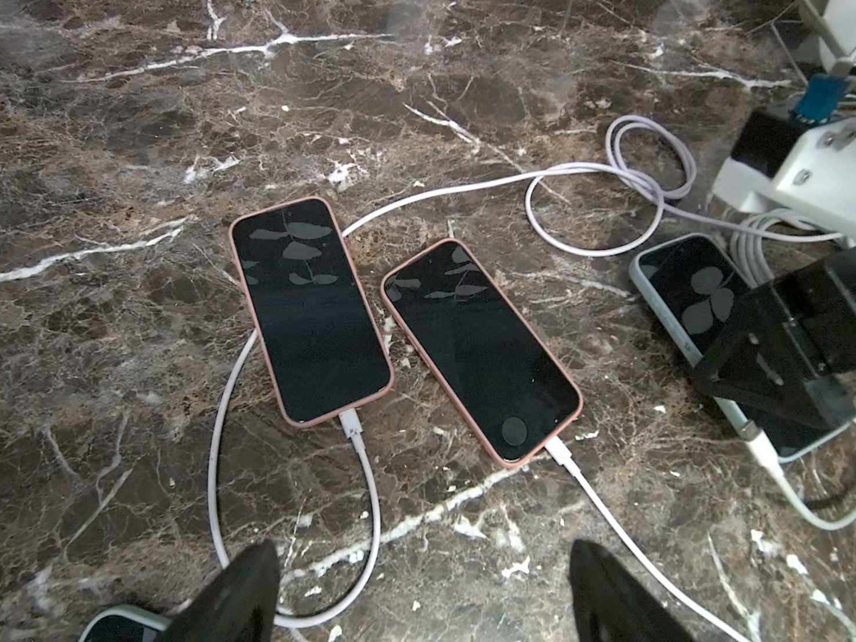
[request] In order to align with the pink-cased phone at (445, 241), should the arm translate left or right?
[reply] right
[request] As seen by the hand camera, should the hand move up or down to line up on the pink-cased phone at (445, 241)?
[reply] up
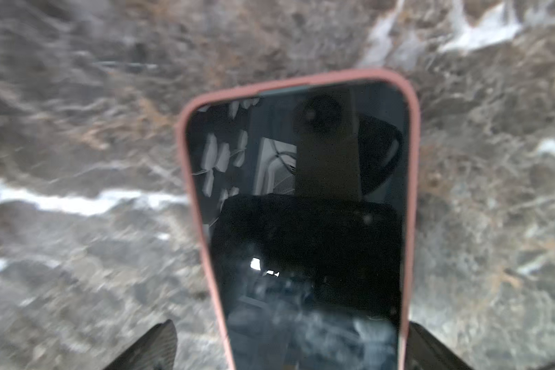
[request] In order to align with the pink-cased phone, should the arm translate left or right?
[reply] right
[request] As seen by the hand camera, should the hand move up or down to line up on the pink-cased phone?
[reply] up
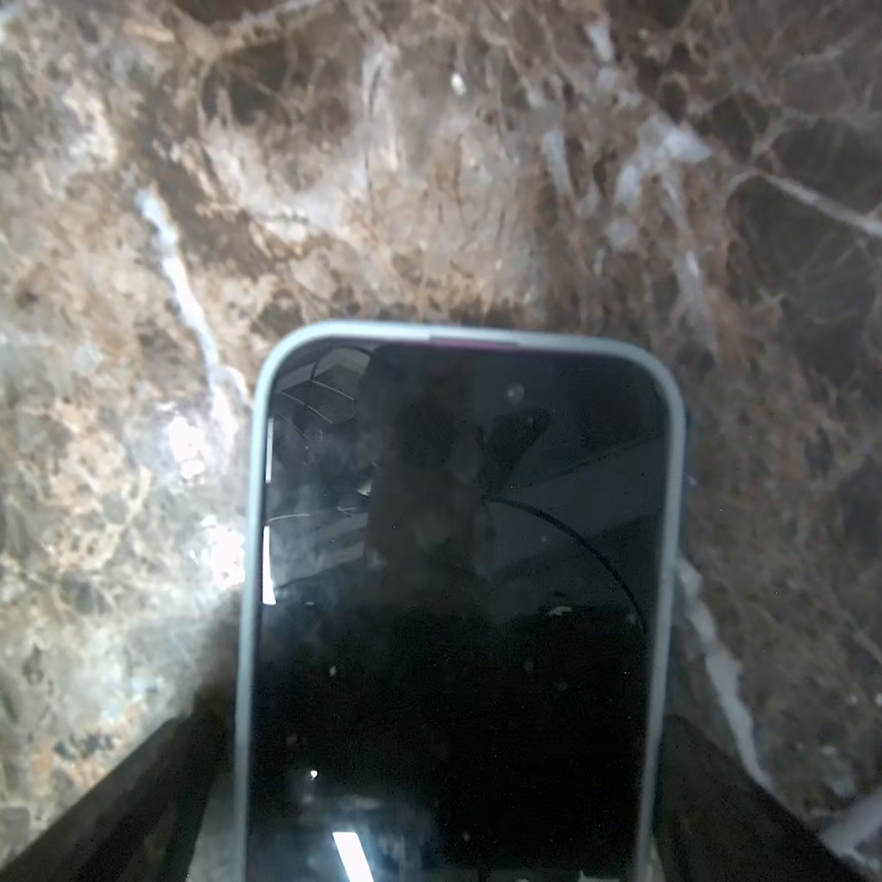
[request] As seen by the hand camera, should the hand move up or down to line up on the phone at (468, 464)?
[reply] up
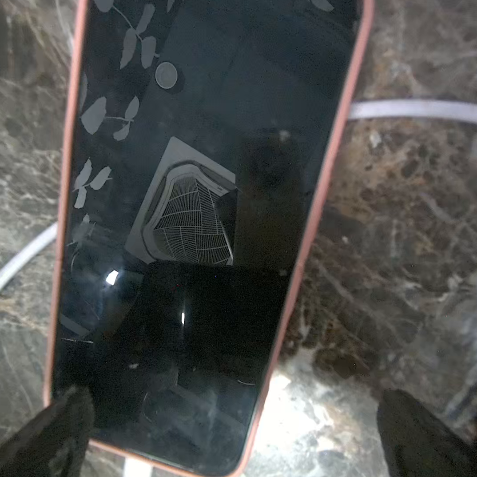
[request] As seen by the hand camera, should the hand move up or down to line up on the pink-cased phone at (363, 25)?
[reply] up
